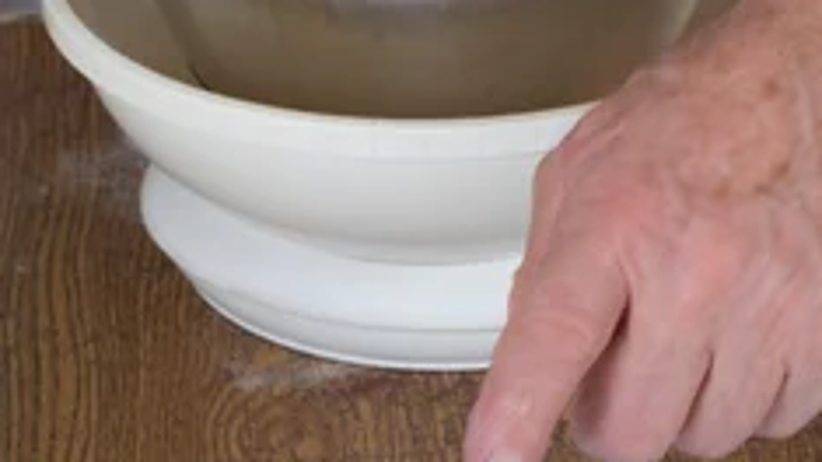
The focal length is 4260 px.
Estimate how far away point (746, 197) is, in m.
1.146
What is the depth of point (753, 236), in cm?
114.1
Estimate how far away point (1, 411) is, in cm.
133.6
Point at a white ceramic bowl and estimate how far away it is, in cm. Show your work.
Position in the image: (334, 152)
Endpoints: (61, 54), (718, 12)
Size in the image = sqrt((718 - 61)**2 + (54 - 12)**2) = 658 px
Actual size ~ 19.9 cm
Depth = focal length * actual size / size in the image = 4260 * 19.9 / 658 = 128.8 cm
